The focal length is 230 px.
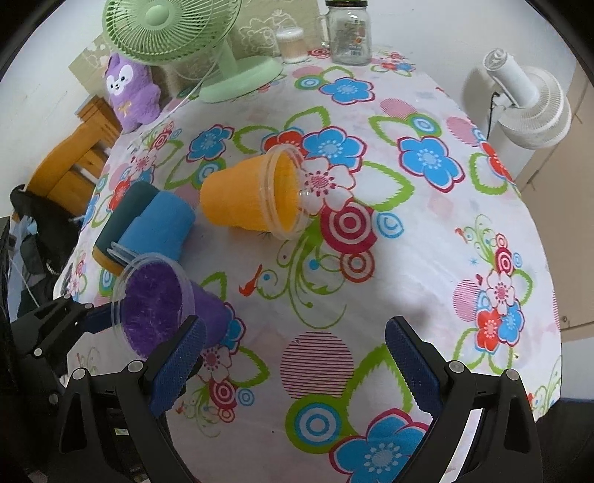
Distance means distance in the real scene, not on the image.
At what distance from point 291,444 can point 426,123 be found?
384mm

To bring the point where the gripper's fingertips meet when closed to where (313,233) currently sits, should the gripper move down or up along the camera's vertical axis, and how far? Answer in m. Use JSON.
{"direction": "up", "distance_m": 0.054}

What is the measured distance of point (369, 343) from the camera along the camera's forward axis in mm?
162

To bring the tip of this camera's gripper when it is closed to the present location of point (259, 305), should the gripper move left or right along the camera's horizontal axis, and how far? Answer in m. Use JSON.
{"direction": "left", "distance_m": 0.032}

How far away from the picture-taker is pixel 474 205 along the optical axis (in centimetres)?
18.0

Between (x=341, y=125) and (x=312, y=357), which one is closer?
(x=312, y=357)

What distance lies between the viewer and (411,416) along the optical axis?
0.431ft

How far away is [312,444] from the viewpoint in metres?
0.138

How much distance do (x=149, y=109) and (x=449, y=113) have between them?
57.2cm

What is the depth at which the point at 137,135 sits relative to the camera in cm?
37.2

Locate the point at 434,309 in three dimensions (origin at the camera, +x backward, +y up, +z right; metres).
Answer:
(-0.159, -0.045, 0.114)

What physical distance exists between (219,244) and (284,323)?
0.102 metres

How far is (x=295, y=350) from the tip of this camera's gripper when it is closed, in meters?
0.058

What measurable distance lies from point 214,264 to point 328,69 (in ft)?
1.266

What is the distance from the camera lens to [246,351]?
0.583ft

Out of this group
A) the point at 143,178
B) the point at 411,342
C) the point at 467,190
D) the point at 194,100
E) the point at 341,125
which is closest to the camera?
the point at 411,342

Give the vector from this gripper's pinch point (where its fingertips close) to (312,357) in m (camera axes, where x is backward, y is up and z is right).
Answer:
(-0.038, -0.045, 0.012)

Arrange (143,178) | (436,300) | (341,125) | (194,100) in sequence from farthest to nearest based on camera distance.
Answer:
(194,100)
(143,178)
(341,125)
(436,300)

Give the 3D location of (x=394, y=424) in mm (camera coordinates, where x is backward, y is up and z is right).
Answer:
(-132, -136, 80)

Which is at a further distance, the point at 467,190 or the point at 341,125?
the point at 341,125

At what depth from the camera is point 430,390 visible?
0.062 metres

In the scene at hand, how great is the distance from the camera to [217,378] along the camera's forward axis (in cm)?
17.3

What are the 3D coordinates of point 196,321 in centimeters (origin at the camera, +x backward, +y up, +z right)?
(-10.1, -3.3, -4.8)

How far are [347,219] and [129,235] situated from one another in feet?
0.652

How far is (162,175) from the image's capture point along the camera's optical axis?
284 millimetres

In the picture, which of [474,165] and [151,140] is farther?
[151,140]

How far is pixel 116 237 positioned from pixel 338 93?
13.75 inches
